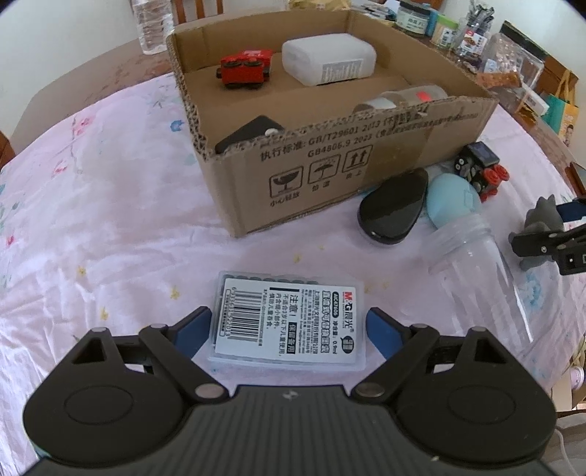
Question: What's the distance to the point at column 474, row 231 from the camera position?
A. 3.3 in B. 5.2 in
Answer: B

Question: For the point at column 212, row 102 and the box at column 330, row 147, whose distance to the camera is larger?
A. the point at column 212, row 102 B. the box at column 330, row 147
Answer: A

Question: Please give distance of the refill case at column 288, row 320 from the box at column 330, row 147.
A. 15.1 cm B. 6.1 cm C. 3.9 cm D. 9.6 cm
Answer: D

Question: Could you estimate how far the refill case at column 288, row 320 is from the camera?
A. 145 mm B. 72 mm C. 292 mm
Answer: A

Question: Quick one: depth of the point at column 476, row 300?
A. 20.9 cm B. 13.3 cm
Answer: B

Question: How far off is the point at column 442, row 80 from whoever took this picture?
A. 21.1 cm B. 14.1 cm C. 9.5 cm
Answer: A

